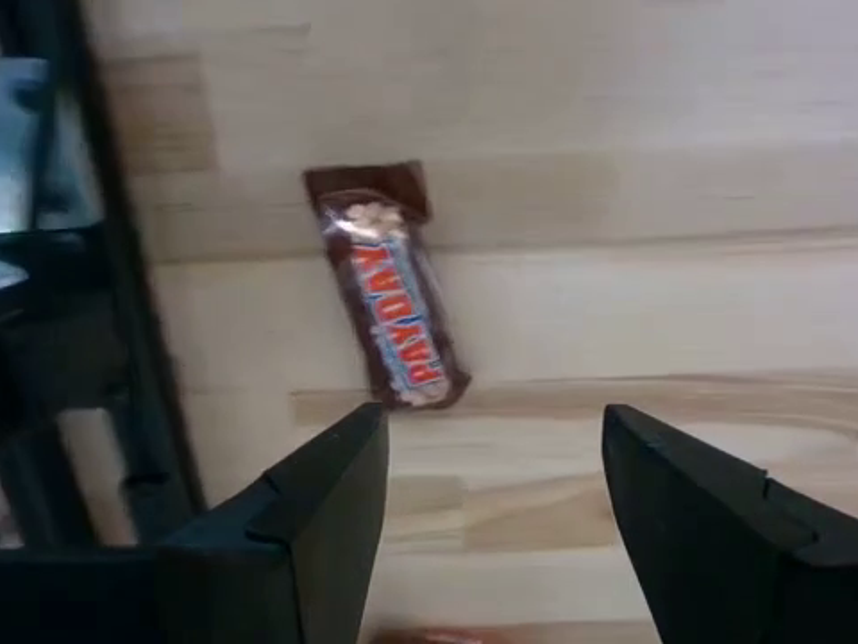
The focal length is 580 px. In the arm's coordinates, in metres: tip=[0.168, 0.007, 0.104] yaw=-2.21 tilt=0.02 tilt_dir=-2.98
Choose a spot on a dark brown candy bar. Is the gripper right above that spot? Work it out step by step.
Dark brown candy bar: pixel (388, 285)
Going straight down, the gripper lands at: (468, 268)
Error right in the picture ≈ -0.028 m
Error up in the picture ≈ 0.001 m
Picture right, in the arm's axes = (cos(yaw), sin(yaw)) = (cos(-2.21), sin(-2.21)) = (-0.597, -0.803)
Picture up, in the arm's axes = (-sin(yaw), cos(yaw)) = (0.803, -0.597)
Move = error right × picture right + error up × picture up = -0.028 × (-0.597, -0.803) + 0.001 × (0.803, -0.597) = (0.018, 0.022) m
Goal = tip + move = (0.168, 0.007) + (0.018, 0.022) = (0.186, 0.029) m
Length of the move = √(0.018² + 0.022²) = 0.028 m
Lined up (within 0.02 m)? 0.028 ≥ 0.02, so no
